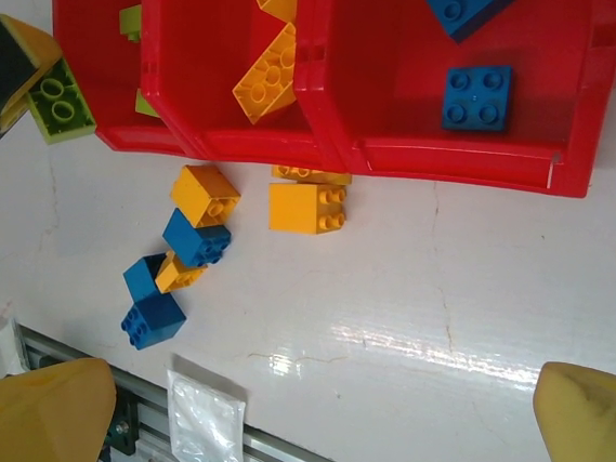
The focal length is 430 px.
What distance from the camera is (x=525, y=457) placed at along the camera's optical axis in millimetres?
240

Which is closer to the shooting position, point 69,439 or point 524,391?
point 69,439

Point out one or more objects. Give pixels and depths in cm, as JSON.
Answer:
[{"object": "tray", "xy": [461, 154], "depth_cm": 20.0}]

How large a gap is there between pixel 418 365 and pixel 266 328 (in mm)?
126

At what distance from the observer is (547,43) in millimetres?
211

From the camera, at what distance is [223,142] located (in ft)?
0.943

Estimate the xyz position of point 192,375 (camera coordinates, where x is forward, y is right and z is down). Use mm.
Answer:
(400, -108, 136)

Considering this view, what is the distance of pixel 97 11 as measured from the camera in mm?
342

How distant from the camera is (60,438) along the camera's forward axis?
0.079m

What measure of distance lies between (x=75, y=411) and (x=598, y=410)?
0.097m

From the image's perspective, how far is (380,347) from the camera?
28.5 cm

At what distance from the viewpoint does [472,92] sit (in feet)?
0.710

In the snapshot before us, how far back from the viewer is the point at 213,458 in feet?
1.273

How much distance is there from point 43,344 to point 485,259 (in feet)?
1.885

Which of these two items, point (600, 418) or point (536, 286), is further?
point (536, 286)

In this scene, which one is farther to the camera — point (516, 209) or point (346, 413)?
point (346, 413)

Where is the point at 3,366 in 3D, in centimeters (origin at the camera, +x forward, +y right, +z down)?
(63.1, -44.7, 19.9)

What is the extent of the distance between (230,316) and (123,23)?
258mm
